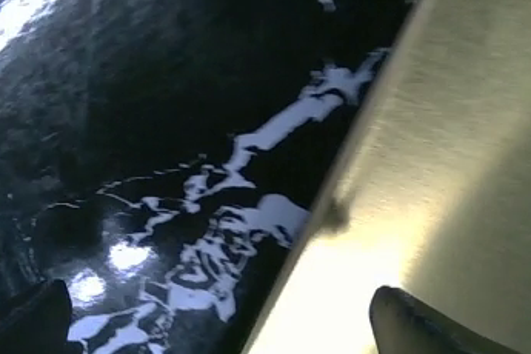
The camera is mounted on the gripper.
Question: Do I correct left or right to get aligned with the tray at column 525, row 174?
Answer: right

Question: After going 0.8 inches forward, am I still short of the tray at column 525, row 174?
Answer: Yes

